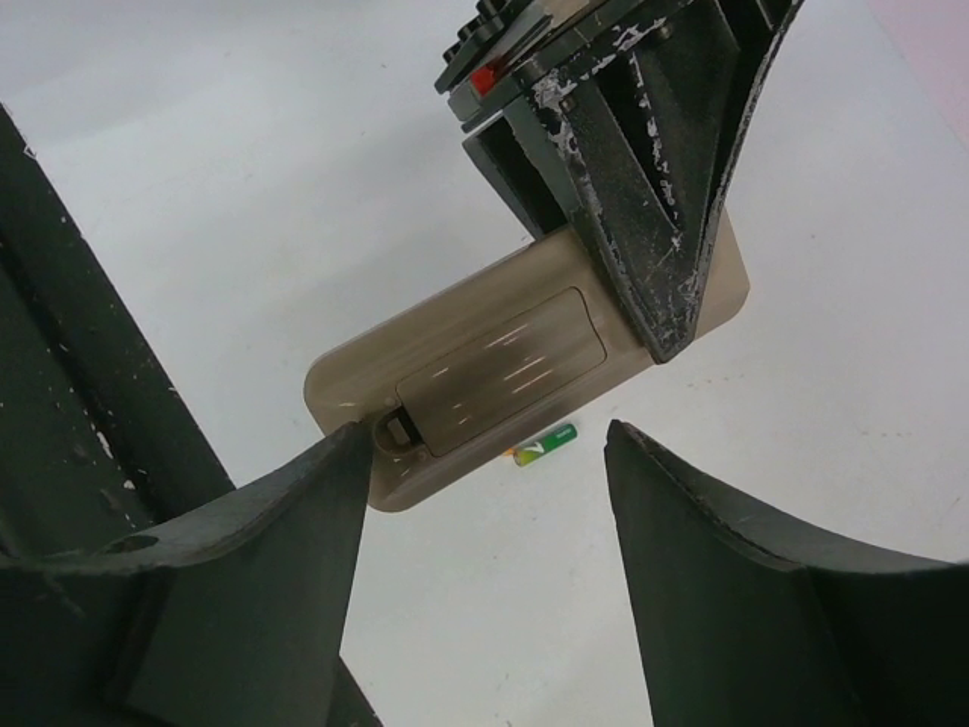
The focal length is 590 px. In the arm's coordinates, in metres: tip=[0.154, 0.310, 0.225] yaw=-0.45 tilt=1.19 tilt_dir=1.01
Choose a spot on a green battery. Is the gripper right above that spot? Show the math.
Green battery: at (530, 453)
Spot straight below the gripper: (481, 437)
Gap right in the picture ~ 0.082 m
Gap up in the picture ~ 0.026 m (measured in the arm's xy plane; from this camera angle, the point appears below the landing spot)
Picture right, in the arm's axes = (cos(yaw), sin(yaw)) = (cos(-0.45), sin(-0.45)) = (0.900, -0.435)
Picture up, in the arm's axes = (-sin(yaw), cos(yaw)) = (0.435, 0.900)
Move = gap right * picture right + gap up * picture up = 0.082 * (0.900, -0.435) + 0.026 * (0.435, 0.900) = (0.085, -0.012) m
Target = tip + move = (0.154, 0.310) + (0.085, -0.012) = (0.239, 0.298) m
Distance to move = sqrt(0.085**2 + (-0.012)**2) = 0.086 m
Lined up (within 0.02 m)? 0.086 >= 0.02, so no
